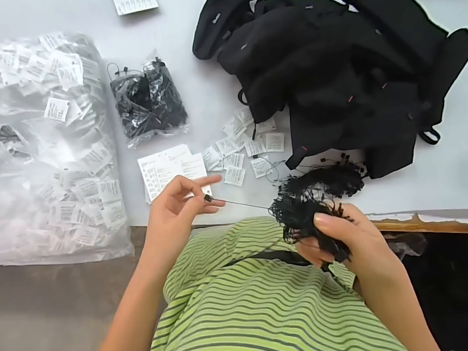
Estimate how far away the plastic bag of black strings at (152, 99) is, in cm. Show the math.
Endpoints: (109, 63), (135, 147)
Physical size ≈ 18.8 cm
Size in pixels = √((135 - 109)² + (147 - 63)²) = 88 px
Focal length ≈ 240 px
Distance = focal length · physical size / size in pixels = 240 · 18.8 / 88 = 51.3 cm
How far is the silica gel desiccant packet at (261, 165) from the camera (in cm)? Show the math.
Endpoints: (258, 157), (265, 176)
Physical size ≈ 4.3 cm
Size in pixels = √((265 - 258)² + (176 - 157)²) = 20 px
Distance = focal length · physical size / size in pixels = 240 · 4.3 / 20 = 51.6 cm
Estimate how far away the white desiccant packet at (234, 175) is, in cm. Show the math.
Endpoints: (225, 173), (244, 178)
Physical size ≈ 4.3 cm
Size in pixels = √((244 - 225)² + (178 - 173)²) = 20 px
Distance = focal length · physical size / size in pixels = 240 · 4.3 / 20 = 51.6 cm
